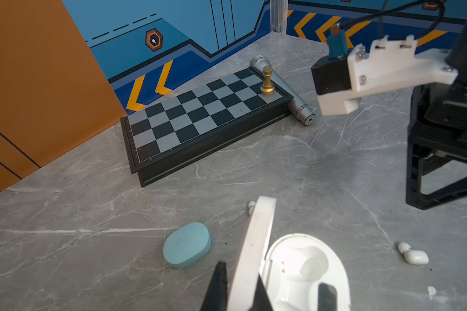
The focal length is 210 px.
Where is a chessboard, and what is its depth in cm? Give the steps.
Position in the image: (184, 128)
Edge pixels: (127, 154), (260, 90)
Span in pixels = √((260 − 127)² + (154 − 90)²) = 148 px
Actual span ≈ 27.8 cm
Distance from the camera = focal length × actual span ÷ span in pixels = 210 × 27.8 ÷ 148 = 39.4 cm
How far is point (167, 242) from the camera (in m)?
0.266
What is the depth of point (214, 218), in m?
0.306
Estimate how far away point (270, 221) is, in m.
0.087
